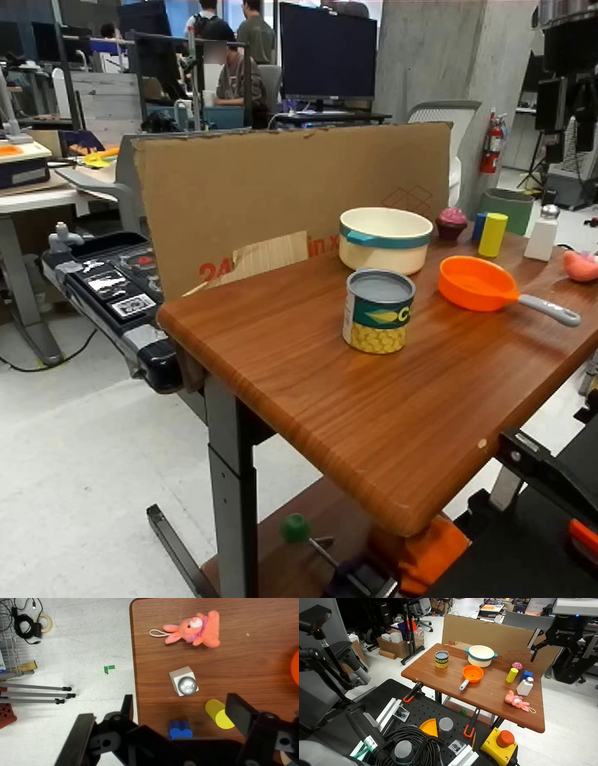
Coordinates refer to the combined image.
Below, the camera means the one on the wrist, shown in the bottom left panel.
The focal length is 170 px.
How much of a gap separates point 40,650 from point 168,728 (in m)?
1.15

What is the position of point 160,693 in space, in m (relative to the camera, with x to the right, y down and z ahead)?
(0.021, 0.022, 0.312)

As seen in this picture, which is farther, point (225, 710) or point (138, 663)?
point (138, 663)

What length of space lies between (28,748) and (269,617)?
5.087 feet

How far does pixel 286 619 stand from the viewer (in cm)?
27.4

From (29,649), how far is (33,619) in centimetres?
19.5

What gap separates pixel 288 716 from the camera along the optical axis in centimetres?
29.4

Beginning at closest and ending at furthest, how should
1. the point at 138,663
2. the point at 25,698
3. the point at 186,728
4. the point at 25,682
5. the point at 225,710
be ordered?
the point at 225,710, the point at 186,728, the point at 138,663, the point at 25,698, the point at 25,682

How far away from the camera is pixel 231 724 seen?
0.24 meters

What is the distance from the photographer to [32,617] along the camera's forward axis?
1.10m

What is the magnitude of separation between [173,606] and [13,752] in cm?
156.0

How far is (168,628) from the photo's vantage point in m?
0.28

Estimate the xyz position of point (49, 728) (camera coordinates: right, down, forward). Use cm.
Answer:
(-69.8, 33.0, 120.4)

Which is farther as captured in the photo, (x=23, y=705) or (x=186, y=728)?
(x=23, y=705)

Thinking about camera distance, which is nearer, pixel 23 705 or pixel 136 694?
pixel 136 694

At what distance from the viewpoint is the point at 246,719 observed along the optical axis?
0.427ft

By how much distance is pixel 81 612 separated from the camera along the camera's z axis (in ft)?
3.50

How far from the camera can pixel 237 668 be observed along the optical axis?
29.2 cm

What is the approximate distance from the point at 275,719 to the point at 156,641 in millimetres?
221

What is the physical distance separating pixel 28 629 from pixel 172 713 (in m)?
1.21

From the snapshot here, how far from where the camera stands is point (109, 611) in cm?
104.5

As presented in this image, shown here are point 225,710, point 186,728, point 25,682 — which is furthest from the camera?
point 25,682

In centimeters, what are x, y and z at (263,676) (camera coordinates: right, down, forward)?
(19.3, -0.9, 29.0)
